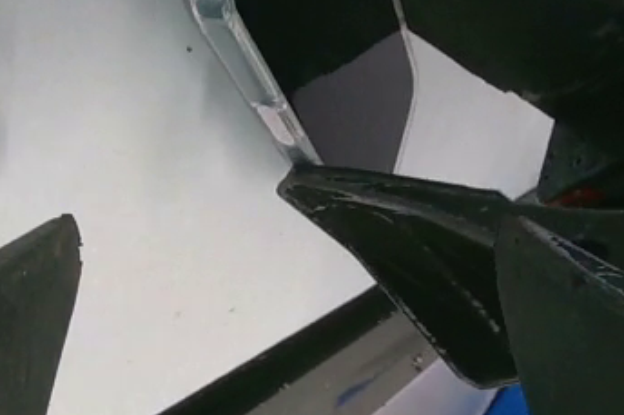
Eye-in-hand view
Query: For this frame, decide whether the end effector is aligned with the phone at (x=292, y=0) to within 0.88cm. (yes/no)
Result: No.
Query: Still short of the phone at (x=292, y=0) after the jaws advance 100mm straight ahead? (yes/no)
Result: No.
